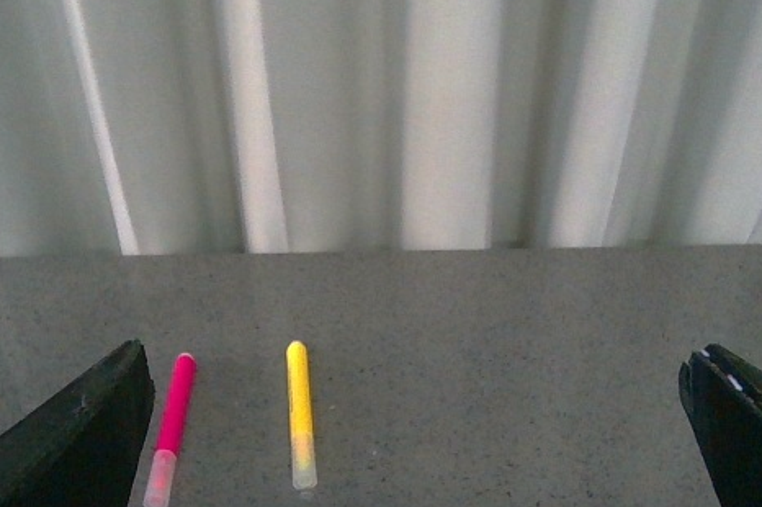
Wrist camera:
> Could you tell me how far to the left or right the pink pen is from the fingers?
13.5 cm to the left
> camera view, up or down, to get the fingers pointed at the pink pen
down
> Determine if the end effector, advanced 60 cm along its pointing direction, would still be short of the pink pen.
no
